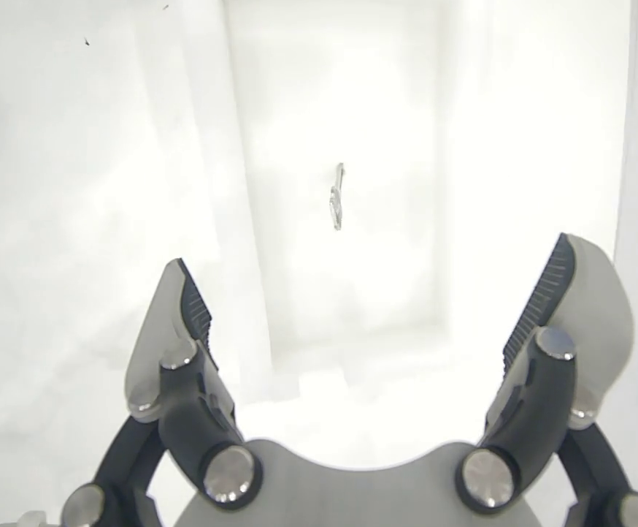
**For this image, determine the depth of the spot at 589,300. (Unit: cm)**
8.2 centimetres

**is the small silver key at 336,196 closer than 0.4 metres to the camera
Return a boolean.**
true

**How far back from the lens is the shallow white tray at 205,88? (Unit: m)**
0.193 metres

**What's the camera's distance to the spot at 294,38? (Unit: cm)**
18.5 centimetres

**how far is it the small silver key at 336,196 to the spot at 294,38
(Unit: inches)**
3.6 inches

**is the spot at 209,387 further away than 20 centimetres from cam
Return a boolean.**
false

